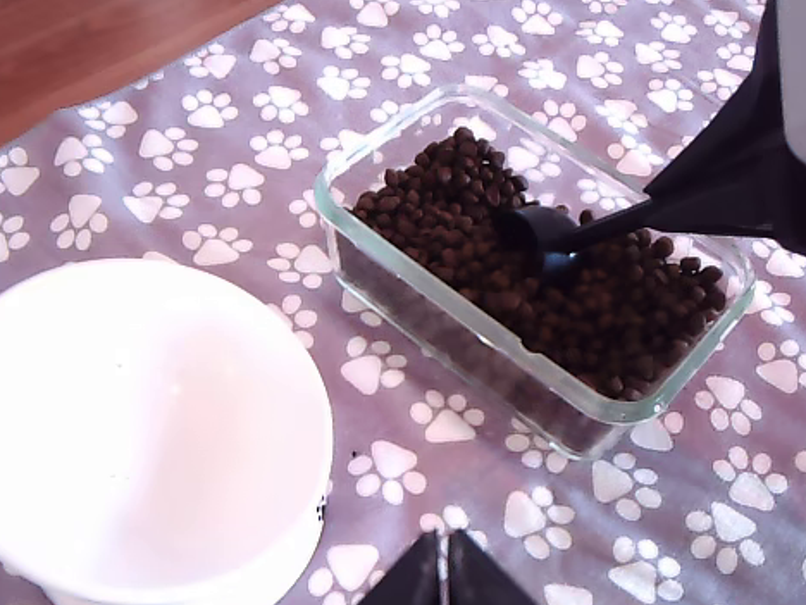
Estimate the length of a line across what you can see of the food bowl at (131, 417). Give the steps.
Physical span ≈ 12.9 cm
Edges: (29, 577), (253, 300)
Span in the image = sqrt((253 - 29)^2 + (577 - 300)^2) = 356 px
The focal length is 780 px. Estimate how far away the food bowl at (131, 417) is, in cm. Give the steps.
Depth = focal length * physical span / span in the image = 780 * 12.9 / 356 = 28.3 cm
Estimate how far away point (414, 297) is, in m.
0.352
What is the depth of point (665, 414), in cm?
37.6
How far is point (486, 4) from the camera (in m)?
0.543
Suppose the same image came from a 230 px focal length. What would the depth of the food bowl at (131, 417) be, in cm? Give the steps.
Depth = focal length * physical span / span in the image = 230 * 12.9 / 356 = 8.3 cm
